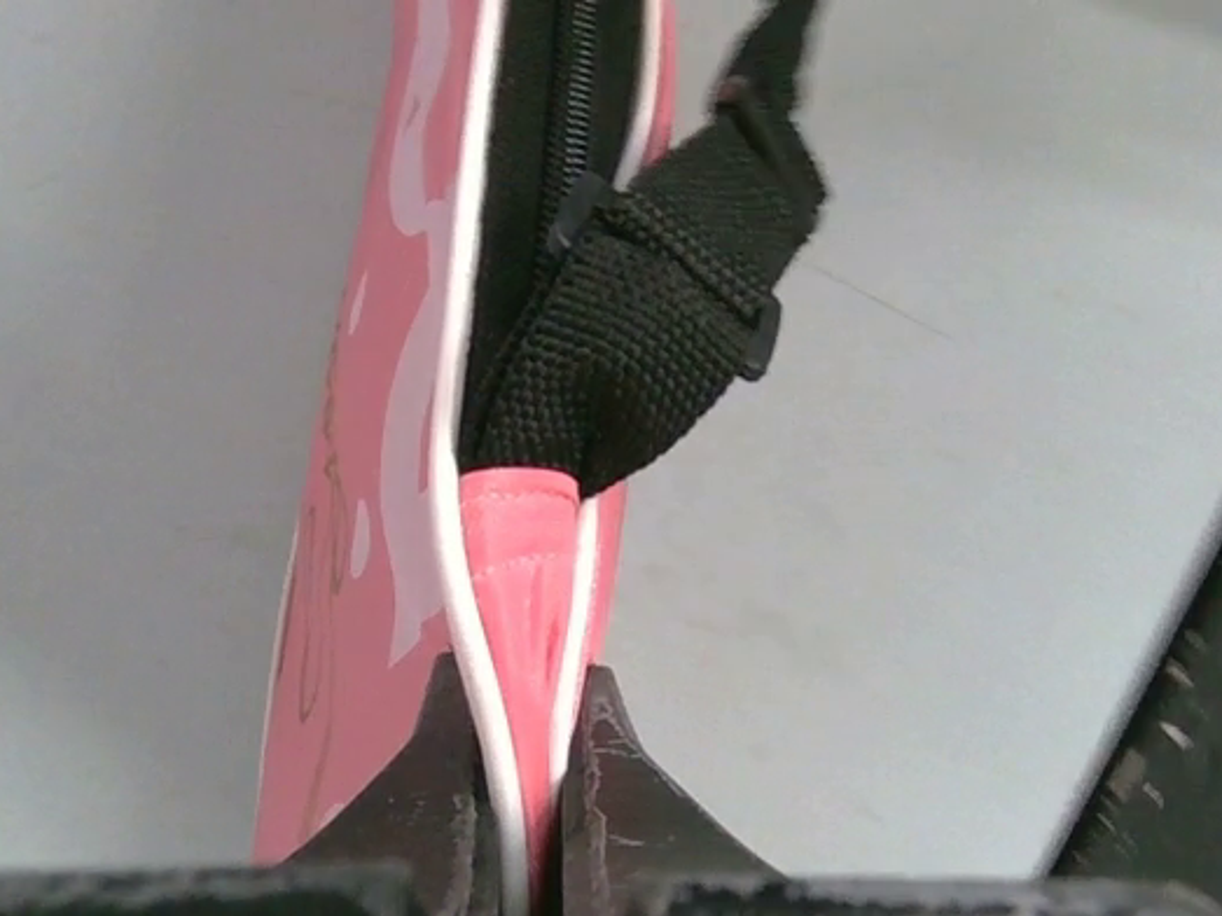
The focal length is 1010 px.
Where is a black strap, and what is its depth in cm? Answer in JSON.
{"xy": [655, 316], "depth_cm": 10.1}
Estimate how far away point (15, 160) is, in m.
0.389
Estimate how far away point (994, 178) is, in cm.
33.1
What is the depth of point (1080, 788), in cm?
28.7
